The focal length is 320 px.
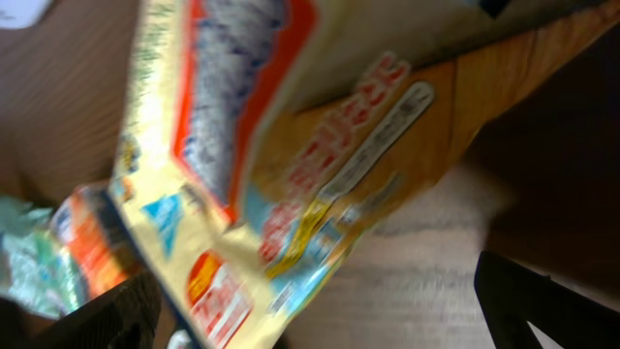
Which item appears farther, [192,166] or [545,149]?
[192,166]

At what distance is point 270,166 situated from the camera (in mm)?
86

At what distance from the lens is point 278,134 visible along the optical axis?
0.264 feet

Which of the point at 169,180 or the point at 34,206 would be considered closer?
the point at 169,180

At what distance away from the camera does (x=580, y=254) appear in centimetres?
8.9

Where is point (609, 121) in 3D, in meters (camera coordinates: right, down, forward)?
(0.078, -0.013, 0.080)

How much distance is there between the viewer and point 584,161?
0.276 feet

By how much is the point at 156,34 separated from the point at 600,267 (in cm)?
14.9

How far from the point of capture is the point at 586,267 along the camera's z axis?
8.9 centimetres

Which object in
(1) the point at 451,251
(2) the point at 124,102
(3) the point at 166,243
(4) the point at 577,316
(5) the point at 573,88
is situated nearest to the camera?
(4) the point at 577,316

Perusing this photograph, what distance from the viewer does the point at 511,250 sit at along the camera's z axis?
98 millimetres

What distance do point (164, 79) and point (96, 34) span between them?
0.414 ft

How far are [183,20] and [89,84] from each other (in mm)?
160

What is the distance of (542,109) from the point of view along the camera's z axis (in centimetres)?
8.6

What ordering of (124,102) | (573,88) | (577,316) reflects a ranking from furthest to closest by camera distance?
(124,102), (573,88), (577,316)

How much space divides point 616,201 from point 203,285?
133 millimetres

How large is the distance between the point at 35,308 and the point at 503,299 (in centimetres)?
39.2

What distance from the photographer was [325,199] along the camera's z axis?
8.4 cm

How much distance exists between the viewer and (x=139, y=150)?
130mm

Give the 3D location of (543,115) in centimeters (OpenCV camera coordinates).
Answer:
(6.6, -1.6, 8.6)

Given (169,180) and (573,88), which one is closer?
(573,88)

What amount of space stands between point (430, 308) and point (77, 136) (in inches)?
9.93

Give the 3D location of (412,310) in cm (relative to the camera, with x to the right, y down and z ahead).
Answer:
(4.0, 5.3, 12.0)
